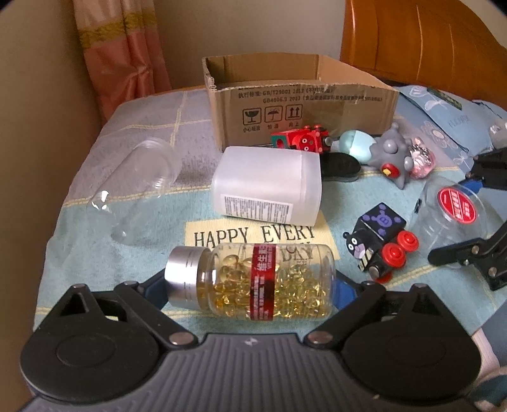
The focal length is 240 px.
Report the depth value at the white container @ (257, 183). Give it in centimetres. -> 17.4
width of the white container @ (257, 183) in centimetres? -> 8.2
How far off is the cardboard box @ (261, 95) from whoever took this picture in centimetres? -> 22.1
